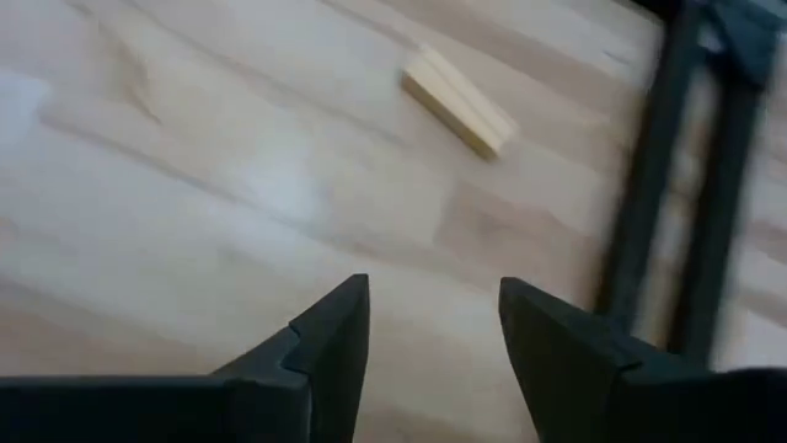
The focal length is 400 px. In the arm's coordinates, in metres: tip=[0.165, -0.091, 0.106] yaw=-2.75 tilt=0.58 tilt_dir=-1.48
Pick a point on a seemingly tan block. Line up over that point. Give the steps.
Seemingly tan block: pixel (435, 84)
Going straight down, the gripper lands at: (381, 295)
Gap right in the image ≈ 0.028 m
Gap up in the image ≈ 0.120 m
Image right, in the arm's axes = (cos(yaw), sin(yaw)) = (cos(-2.75), sin(-2.75)) = (-0.924, -0.382)
Image up, in the arm's axes = (-sin(yaw), cos(yaw)) = (0.382, -0.924)
Move = gap right * image right + gap up * image up = 0.028 * (-0.924, -0.382) + 0.120 * (0.382, -0.924) = (0.020, -0.122) m
Target = tip + move = (0.165, -0.091) + (0.020, -0.122) = (0.185, -0.213) m
Length of the move = sqrt(0.020^2 + (-0.122)^2) = 0.124 m
Lined up already (within 0.02 m)? 0.124 >= 0.02, so no
